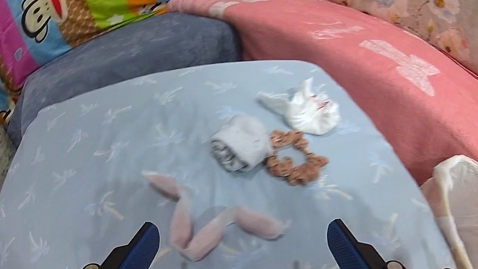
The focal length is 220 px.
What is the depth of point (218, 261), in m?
0.184
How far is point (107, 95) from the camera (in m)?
0.348
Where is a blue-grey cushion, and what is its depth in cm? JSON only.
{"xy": [138, 47], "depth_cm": 52.0}
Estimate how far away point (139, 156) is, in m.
0.256
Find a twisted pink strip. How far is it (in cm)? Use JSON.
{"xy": [202, 231], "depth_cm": 17.6}
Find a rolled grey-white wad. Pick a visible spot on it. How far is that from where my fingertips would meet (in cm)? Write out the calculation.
Where the fingertips would meet: pixel (243, 217), depth ≈ 13.1 cm
Rolled grey-white wad: pixel (240, 149), depth ≈ 22.1 cm
Forward = object depth − fingertip depth = 22.1 − 13.1 = 9.0 cm
Right of the fingertips ≈ -0.3 cm
Down from the fingertips ≈ -4.6 cm
Distance = √(forward² + right² + down²) = √(9.0² + (-0.3)² + (-4.6)²) = 10.1 cm
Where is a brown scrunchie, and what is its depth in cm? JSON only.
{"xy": [294, 161], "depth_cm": 25.7}
